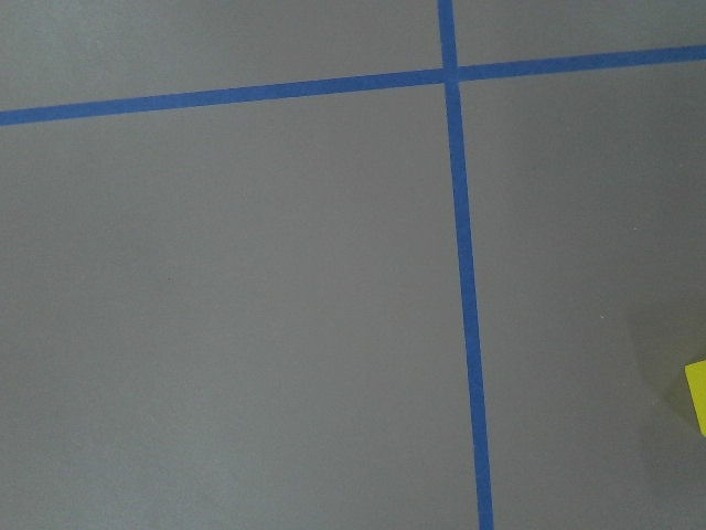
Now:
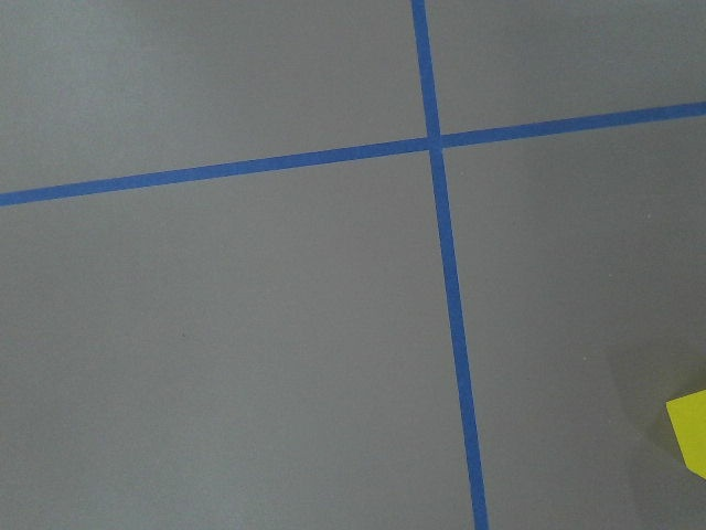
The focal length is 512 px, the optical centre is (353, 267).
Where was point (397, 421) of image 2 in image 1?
[398, 376]
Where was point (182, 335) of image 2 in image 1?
[167, 278]
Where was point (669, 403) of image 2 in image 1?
[687, 367]
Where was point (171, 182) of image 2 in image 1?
[158, 109]
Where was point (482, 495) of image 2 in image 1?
[485, 456]
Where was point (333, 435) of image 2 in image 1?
[329, 390]
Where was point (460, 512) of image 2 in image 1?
[461, 474]
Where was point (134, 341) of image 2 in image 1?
[114, 283]
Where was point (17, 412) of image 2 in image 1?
out of view
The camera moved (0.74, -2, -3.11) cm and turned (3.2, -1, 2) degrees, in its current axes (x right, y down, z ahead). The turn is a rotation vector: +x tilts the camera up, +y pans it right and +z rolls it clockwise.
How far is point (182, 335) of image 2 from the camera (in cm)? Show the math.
Match in image 1: (167, 278)
Lens distortion: small
Corrected for the turn = (167, 278) rotated by (-3.2, 1, -2) degrees = (177, 313)
Shift in y = 313 - 335 = -22 px
Pixels from centre = 313 - 267 = 46 px
Depth = (focal length * move down - pixels from centre * move ahead) / shift = (512 * (-2) - 46 * (-3.11)) / (-22) = (-1024 - (-143.06)) / (-22) = -880.94 / (-22) = 40.0 cm
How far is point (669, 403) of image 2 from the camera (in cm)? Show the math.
Match in image 1: (687, 367)
Lens distortion: small
Corrected for the turn = (687, 367) rotated by (-3.2, 1, -2) degrees = (708, 386)
Shift in x = 708 - 669 = 39 px
Pixels from centre = 708 - 353 = 355 px
Depth = (focal length * move right - pixels from centre * move ahead) / shift = (512 * 0.74 - 355 * (-3.11)) / 39 = (378.88 - (-1104.05)) / 39 = 1482.93 / 39 = 38.0 cm
